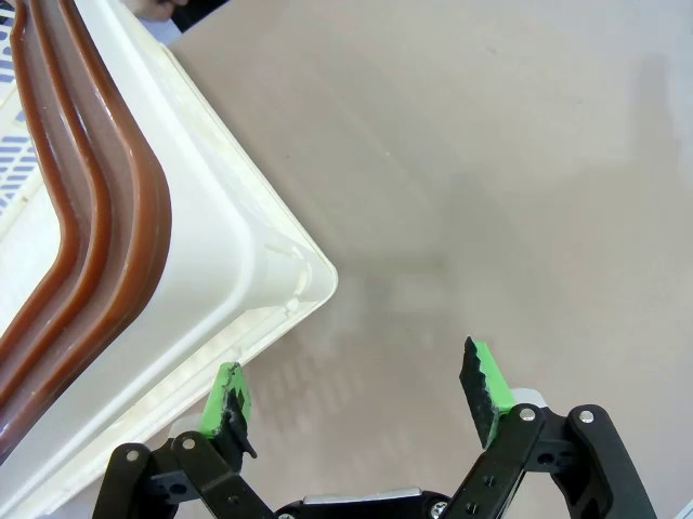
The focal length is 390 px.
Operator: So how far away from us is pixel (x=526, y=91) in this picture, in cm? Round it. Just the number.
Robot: 25
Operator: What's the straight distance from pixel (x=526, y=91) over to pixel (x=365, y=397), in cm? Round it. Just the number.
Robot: 25
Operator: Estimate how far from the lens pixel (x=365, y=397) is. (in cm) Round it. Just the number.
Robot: 25
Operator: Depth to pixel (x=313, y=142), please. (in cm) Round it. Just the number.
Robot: 27
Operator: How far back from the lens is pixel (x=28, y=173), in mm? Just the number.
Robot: 253
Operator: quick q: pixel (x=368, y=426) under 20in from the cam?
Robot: Yes
